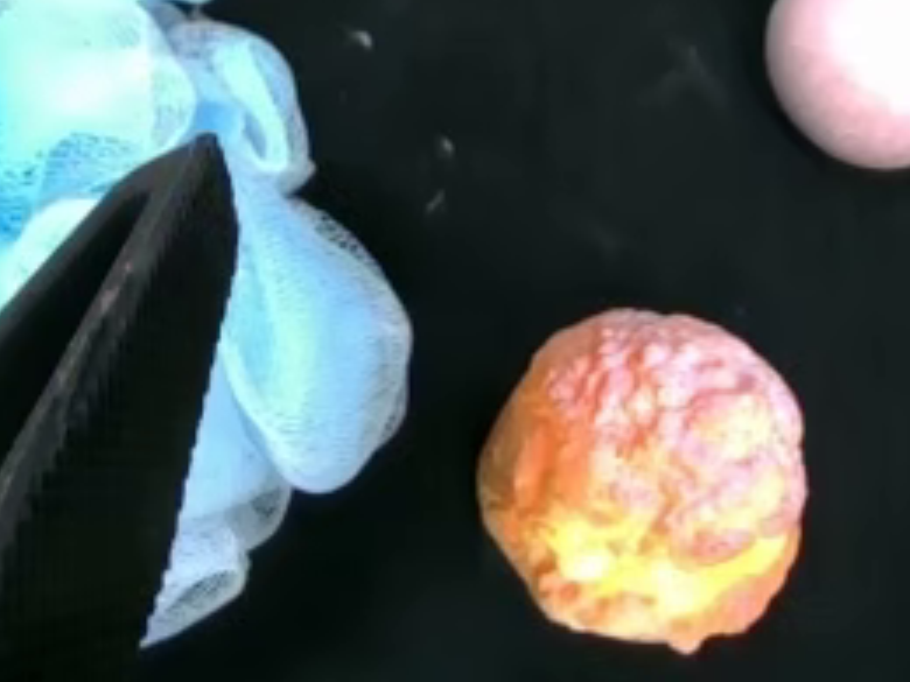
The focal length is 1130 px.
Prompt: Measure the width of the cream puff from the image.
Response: roughly 2.9 in

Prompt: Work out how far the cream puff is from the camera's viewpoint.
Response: roughly 9.3 in

